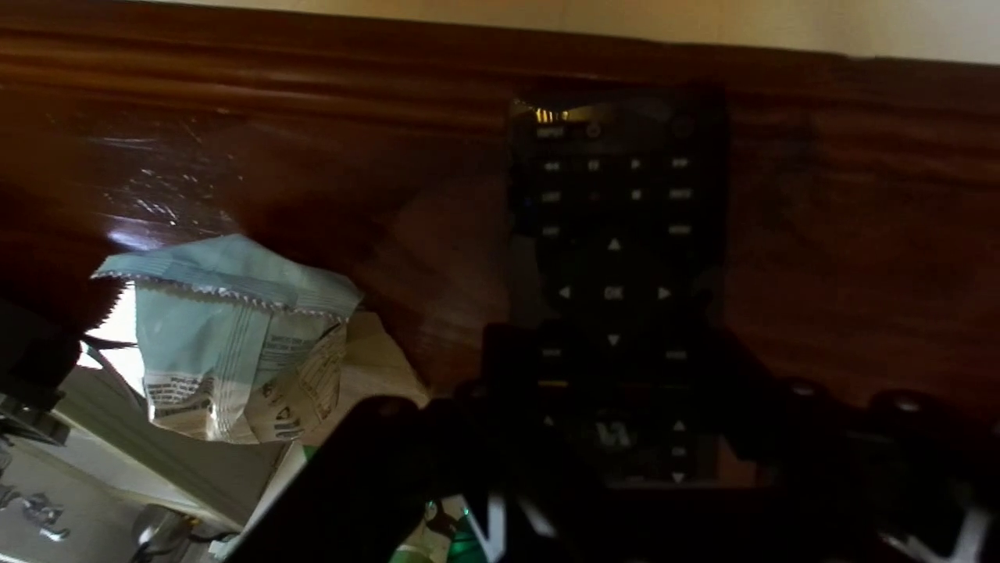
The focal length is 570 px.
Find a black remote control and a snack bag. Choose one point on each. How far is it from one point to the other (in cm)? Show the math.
Black remote control: at (614, 195), depth ≈ 15.6 cm
Snack bag: at (234, 343), depth ≈ 20.4 cm
Difference across the image ≈ 13.3 cm
Depth difference = 20.4 - 15.6 = 4.8 cm
Distance = √(difference across the image² + depth difference²) = √(13.3² + 4.8²) = 14.1 cm
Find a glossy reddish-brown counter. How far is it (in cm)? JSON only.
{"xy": [844, 234], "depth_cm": 17.5}
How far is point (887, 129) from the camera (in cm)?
14.9
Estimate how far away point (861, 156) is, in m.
0.15
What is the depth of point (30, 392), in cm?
32.7
